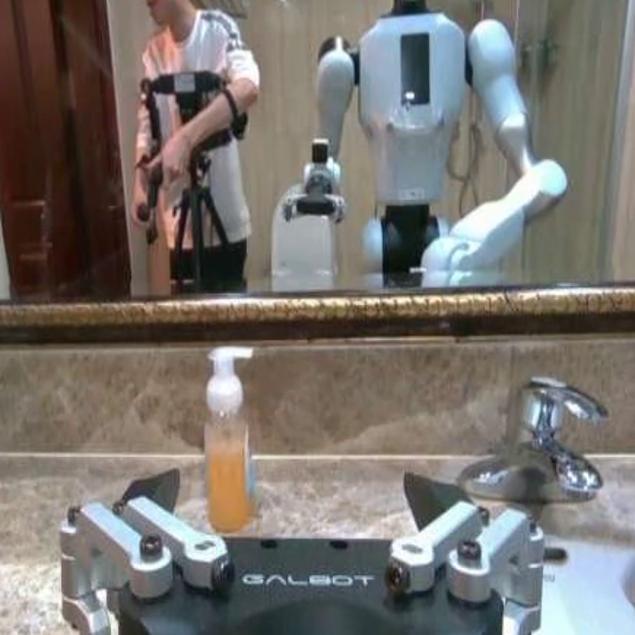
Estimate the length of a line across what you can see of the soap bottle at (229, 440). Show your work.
Real size: about 4.7 cm
Edge pixels: (205, 440), (247, 440)
Apparent size = 247 - 205 = 42 px
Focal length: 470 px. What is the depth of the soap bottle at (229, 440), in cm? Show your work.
Depth = focal length * real size / apparent size = 470 * 4.7 / 42 = 52.6 cm
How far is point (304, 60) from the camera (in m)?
2.609
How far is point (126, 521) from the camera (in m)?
0.147
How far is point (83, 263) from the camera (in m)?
1.894
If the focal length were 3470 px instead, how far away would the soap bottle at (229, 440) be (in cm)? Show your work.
Depth = focal length * real size / apparent size = 3470 * 4.7 / 42 = 388.3 cm
